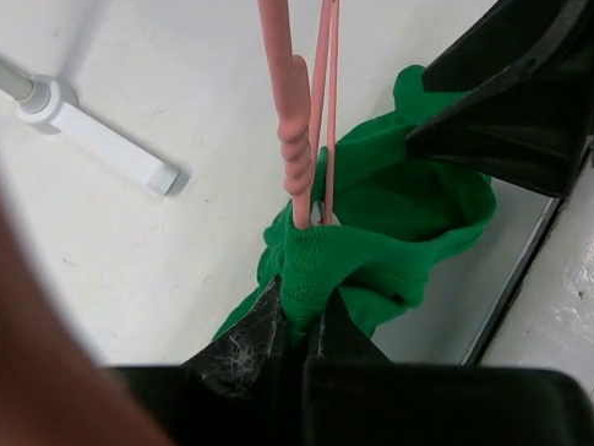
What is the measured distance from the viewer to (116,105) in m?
0.526

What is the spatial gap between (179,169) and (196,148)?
2.7 cm

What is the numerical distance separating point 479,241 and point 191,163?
11.34 inches

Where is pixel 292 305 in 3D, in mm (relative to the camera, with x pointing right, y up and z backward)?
(-1, -19, -111)

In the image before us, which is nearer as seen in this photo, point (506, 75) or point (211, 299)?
point (506, 75)

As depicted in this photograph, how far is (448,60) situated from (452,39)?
0.745 feet

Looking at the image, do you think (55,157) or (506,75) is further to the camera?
(55,157)

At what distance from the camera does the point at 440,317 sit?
410mm

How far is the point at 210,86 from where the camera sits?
50.6 cm

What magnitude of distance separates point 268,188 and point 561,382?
1.451 feet

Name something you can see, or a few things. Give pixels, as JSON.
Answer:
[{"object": "pink wire hanger", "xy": [289, 86]}]

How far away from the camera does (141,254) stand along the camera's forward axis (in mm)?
486

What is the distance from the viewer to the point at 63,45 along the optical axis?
558 mm

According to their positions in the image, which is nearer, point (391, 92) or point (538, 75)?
point (538, 75)

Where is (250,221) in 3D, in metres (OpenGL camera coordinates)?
(-0.044, 0.001, -0.468)

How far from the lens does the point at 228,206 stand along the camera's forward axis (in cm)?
47.5

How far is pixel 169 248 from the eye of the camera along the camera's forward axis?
18.93 inches

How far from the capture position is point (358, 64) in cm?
47.4
